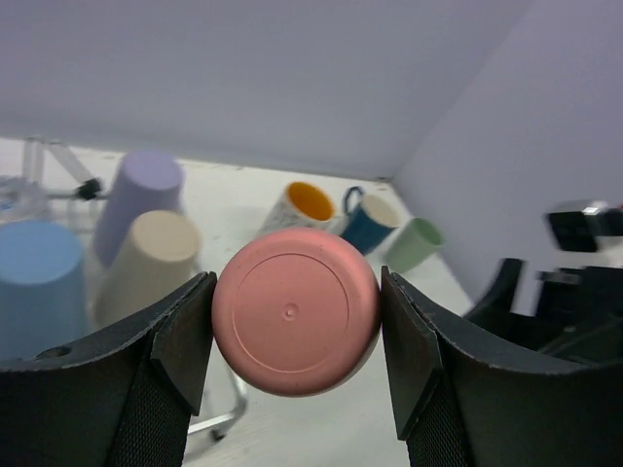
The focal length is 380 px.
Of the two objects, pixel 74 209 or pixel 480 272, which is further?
pixel 480 272

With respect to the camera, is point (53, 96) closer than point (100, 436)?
No

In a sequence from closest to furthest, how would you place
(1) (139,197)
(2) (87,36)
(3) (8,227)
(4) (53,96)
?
1. (3) (8,227)
2. (1) (139,197)
3. (2) (87,36)
4. (4) (53,96)

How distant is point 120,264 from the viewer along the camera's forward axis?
330 mm

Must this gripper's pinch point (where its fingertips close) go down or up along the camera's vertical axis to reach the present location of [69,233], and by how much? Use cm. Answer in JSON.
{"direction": "up", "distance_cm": 2.6}

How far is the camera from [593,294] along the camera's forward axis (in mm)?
291

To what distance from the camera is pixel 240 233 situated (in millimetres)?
628

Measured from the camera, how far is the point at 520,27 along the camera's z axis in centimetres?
79.7

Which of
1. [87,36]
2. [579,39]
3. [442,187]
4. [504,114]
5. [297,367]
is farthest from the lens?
[442,187]

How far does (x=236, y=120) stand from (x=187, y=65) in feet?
0.441

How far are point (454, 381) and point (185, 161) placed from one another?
681 mm

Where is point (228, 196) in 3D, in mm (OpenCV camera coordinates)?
(-159, -72, 674)

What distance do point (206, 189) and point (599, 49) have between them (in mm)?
755

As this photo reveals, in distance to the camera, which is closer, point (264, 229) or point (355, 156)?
point (264, 229)

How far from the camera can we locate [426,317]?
98mm

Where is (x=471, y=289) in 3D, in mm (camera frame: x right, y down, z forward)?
(360, 124, 885)

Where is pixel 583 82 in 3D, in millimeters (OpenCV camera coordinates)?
(501, -291, 707)

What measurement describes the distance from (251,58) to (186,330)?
600 millimetres

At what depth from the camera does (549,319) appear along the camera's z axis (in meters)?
0.322

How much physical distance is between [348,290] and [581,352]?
21.5cm

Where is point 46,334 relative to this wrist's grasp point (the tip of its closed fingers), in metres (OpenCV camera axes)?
(-0.204, 0.052, 0.144)

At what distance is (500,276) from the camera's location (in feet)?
1.168

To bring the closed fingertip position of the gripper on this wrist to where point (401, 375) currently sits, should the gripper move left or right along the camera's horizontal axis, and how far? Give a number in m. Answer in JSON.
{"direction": "right", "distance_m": 0.032}

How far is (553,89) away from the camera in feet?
2.453

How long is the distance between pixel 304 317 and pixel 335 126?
0.741 m

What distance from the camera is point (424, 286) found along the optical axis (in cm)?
78.6

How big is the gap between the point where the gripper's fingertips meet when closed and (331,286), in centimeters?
3.1
